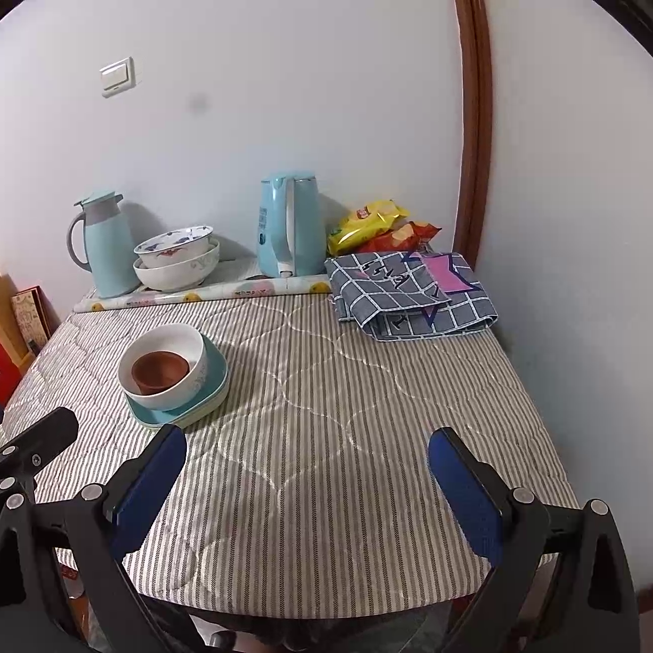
**Verify: width of the blue kettle seen at (281, 202) > 200 millimetres? Return a boolean.**
false

**Which is the more faraway one, the blue kettle seen at (281, 202) or the white bowl seen at (180, 338)?**
blue kettle

**Kindly provide the distance between the small brown bowl seen at (157, 370) and the blue kettle seen at (281, 202). Use mm.**
324

**Please tell me the depth of the small brown bowl seen at (157, 370) as seen from the camera. Use mm.**
349

